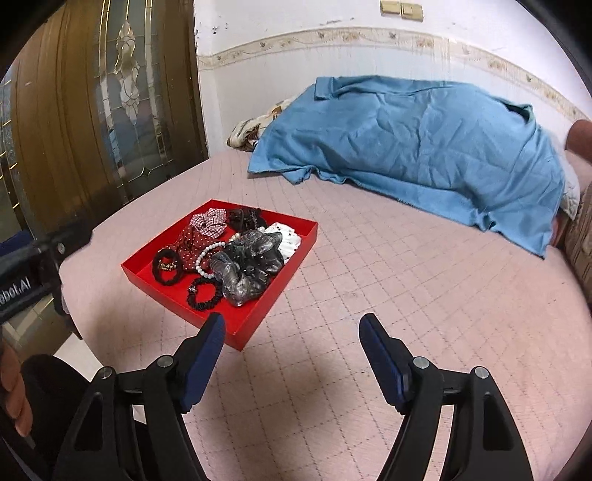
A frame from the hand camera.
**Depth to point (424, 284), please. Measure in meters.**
0.304 m

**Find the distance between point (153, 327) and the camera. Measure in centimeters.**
24.5 cm

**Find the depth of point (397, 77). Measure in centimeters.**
60.4 cm

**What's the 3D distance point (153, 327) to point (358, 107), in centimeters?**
77.4 cm

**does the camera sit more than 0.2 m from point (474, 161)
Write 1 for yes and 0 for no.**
1

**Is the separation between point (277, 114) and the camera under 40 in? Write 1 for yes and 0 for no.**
1

